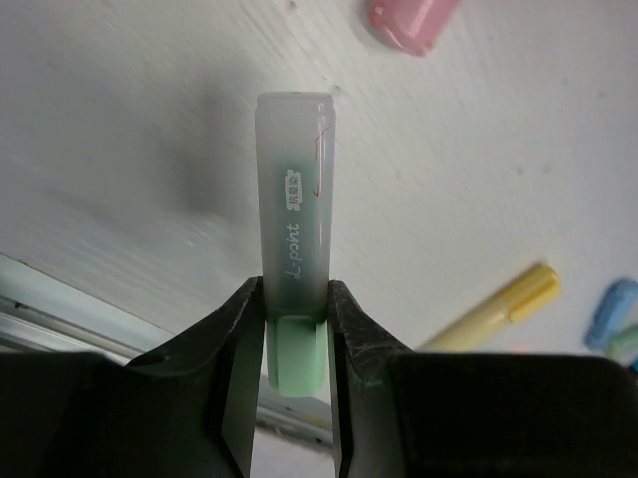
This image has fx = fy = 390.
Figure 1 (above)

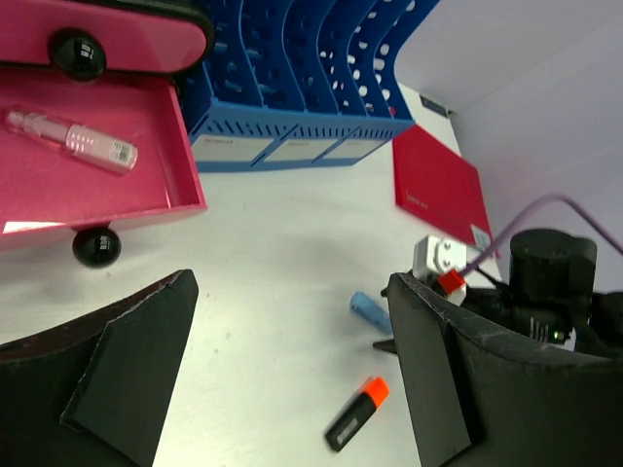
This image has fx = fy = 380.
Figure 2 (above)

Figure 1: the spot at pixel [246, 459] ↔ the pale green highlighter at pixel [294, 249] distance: 6.0cm
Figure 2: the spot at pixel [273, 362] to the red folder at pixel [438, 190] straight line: 51.0cm
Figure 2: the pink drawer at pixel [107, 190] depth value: 29.3cm
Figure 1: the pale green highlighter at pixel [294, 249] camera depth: 12.5cm
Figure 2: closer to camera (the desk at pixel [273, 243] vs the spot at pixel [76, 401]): The spot at pixel [76, 401]
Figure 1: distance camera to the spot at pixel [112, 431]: 4.1cm
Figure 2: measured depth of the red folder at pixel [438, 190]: 75.3cm
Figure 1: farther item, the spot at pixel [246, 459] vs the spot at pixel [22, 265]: The spot at pixel [22, 265]
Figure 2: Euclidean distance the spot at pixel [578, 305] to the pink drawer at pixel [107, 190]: 42.4cm
